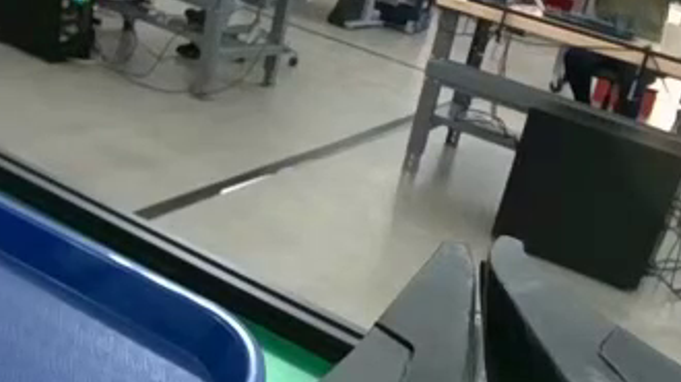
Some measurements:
> the depth at pixel column 166, row 168?
(A) 147cm
(B) 86cm
(C) 251cm
(C) 251cm
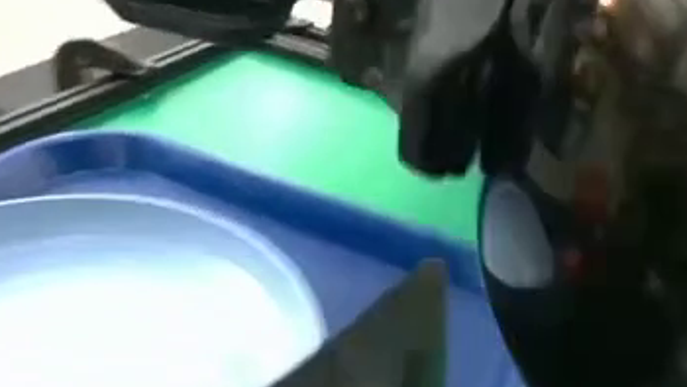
> the depth at pixel column 216, row 246?
(A) 54cm
(B) 36cm
(B) 36cm
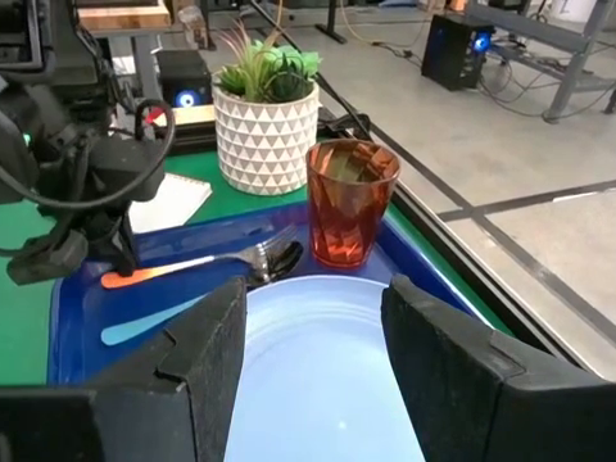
> the depth at pixel column 438, row 73?
(A) 322cm
(B) 532cm
(A) 322cm
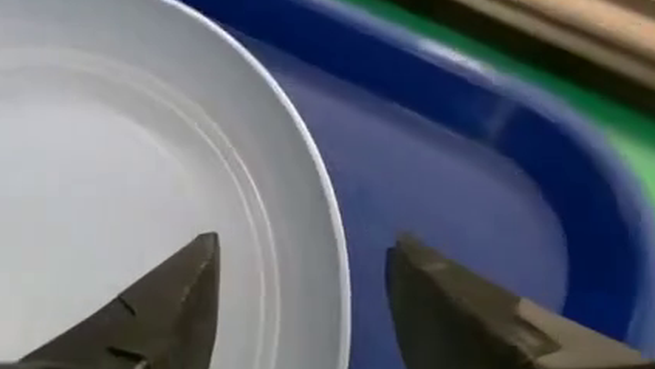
> the depth at pixel column 219, row 348?
(A) 29cm
(B) 16cm
(C) 50cm
(D) 87cm
(B) 16cm
